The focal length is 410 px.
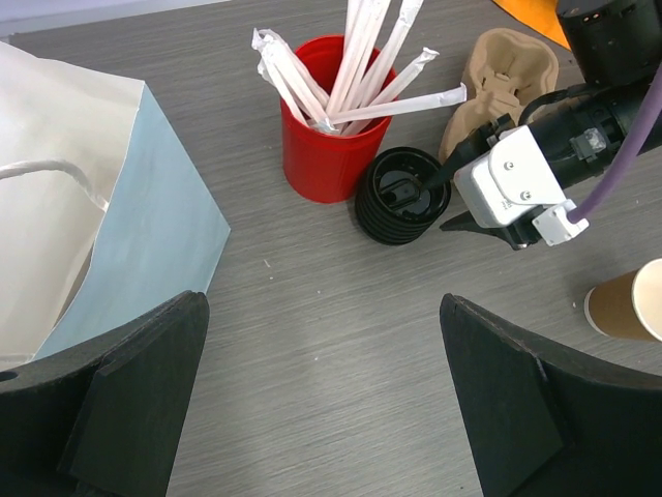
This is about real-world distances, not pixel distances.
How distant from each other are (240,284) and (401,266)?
18.6 cm

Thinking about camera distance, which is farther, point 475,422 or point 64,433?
point 475,422

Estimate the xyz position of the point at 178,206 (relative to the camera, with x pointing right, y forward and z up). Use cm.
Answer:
(-10.8, 28.5, 3.1)

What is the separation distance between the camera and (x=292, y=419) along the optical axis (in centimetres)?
42.4

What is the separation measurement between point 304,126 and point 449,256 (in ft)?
0.795

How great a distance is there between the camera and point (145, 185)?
226 mm

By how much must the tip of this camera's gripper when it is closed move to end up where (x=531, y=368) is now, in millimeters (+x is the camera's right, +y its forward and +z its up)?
(45, -66, -6)

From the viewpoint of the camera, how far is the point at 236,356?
1.428 ft

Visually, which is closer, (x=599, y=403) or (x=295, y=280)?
(x=599, y=403)

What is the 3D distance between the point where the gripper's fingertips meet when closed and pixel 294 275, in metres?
0.316

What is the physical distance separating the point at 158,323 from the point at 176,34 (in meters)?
0.541

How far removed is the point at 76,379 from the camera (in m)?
0.072

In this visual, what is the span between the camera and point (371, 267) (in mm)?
472

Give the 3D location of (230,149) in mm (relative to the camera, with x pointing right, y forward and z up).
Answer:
(-124, 494, 123)

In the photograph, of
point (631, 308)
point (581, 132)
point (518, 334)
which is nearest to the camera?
point (518, 334)

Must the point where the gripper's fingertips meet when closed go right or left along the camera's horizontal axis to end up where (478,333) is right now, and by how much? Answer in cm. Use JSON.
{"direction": "right", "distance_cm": 4.4}

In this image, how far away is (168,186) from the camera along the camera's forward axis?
259 mm

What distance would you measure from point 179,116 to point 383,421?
1.410ft

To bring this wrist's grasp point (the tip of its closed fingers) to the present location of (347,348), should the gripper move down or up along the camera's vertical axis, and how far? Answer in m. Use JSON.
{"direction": "down", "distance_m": 0.089}

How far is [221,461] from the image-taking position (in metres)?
0.409

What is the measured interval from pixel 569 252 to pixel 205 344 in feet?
1.461

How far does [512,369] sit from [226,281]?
1.298 ft

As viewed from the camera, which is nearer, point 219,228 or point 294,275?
point 219,228

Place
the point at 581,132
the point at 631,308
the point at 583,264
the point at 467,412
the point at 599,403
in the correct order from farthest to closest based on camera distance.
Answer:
the point at 583,264, the point at 631,308, the point at 581,132, the point at 467,412, the point at 599,403

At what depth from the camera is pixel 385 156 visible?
0.426 m

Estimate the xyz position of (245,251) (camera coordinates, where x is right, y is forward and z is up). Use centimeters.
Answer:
(-9.8, 46.4, 0.0)

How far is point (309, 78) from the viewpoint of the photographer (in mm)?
362
